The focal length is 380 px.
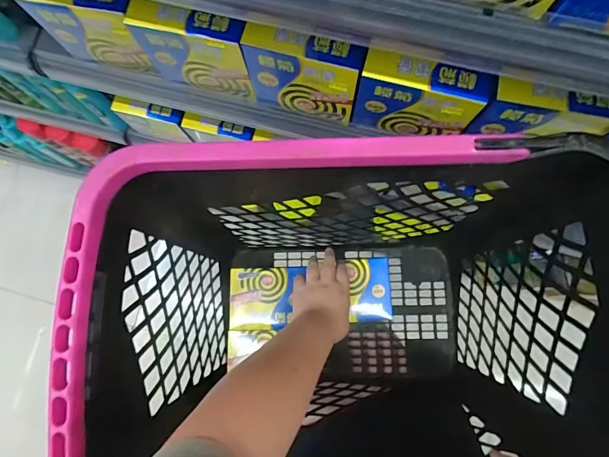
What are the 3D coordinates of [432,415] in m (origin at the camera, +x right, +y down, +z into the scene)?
(0.244, 0.355, 0.723)

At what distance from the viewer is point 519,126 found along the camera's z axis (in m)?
0.417

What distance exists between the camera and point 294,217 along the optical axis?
57.4 centimetres

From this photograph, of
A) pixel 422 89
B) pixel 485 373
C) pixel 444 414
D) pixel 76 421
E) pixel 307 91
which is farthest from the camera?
pixel 444 414

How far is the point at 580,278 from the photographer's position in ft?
1.414

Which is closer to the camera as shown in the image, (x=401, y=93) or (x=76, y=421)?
(x=76, y=421)

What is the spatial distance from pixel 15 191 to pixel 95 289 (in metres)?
1.353

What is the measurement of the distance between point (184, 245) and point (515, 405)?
0.575 meters

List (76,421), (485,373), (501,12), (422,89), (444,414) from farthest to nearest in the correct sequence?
(444,414) > (485,373) > (422,89) > (76,421) > (501,12)

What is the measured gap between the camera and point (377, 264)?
65.0 centimetres

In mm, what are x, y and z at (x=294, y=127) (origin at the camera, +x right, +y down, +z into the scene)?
(-15, -148, 560)

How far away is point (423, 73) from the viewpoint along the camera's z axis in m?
0.395

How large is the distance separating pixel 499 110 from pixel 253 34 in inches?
10.98

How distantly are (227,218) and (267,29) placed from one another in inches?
11.26

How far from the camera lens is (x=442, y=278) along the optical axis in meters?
0.765

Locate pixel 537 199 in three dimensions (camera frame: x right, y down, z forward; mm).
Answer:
(297, -37, 487)

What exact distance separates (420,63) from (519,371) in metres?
0.446

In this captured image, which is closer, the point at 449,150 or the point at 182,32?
the point at 449,150

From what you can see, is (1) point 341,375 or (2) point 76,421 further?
(1) point 341,375

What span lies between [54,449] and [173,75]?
444 mm

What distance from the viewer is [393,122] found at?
0.493 m

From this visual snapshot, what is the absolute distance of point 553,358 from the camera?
47.8 centimetres

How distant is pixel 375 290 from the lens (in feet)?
2.130
